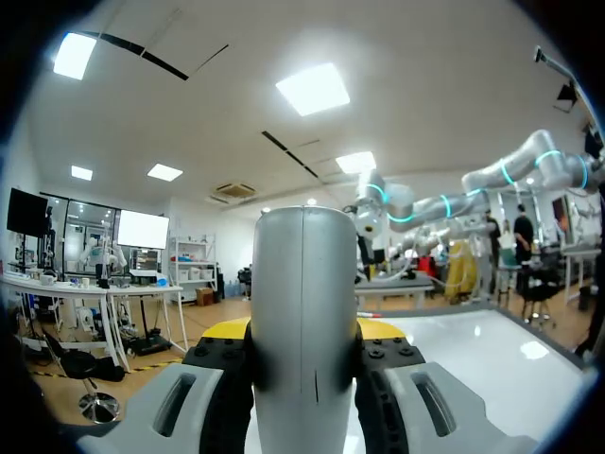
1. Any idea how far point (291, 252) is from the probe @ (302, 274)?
0.01 meters
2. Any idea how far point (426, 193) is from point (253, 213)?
4.72 meters
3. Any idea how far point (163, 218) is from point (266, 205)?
3.48 meters
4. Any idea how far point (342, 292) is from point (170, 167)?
3.81 meters
